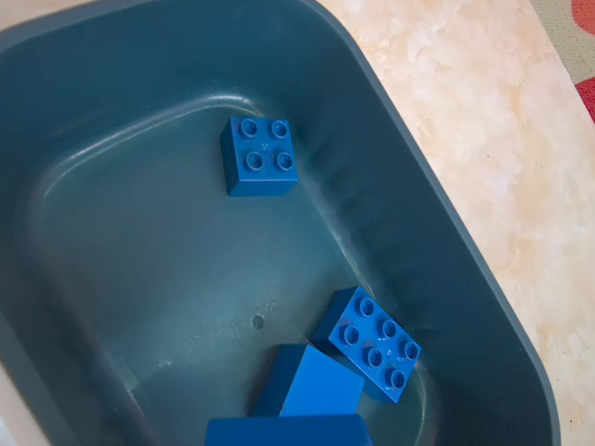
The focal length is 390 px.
the depth at the point at (583, 418) (inches)? A rough figure will do.
It's about 11 in away.

I need to know if the point at (398, 149) is closer than 3.7 in to the camera. Yes or no?
no

How far back from the lens is the point at (423, 25) (inches)? A rough figure will do.
It's roughly 12 in from the lens.

How far is the point at (171, 302) located from the point at (398, 149) (inches)? A rough figure will do.
Roughly 5 in.

